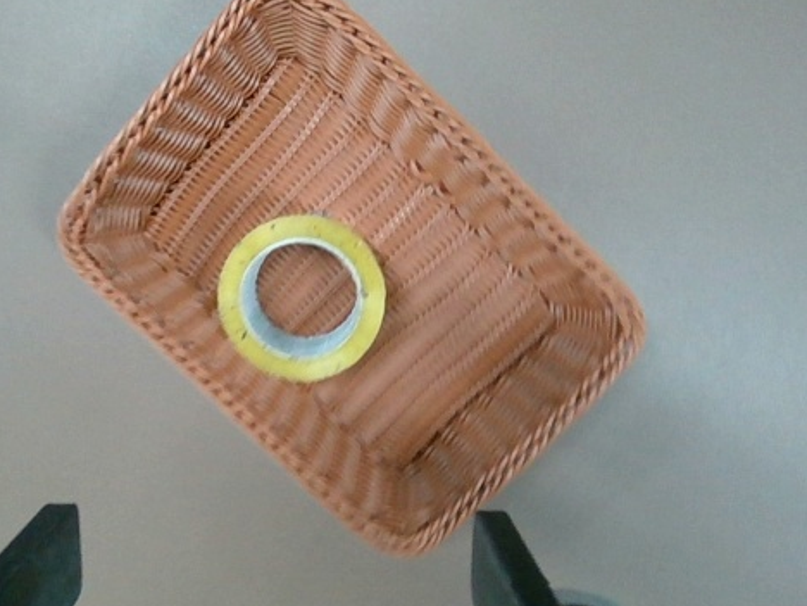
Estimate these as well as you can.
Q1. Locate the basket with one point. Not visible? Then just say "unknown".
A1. (176, 99)

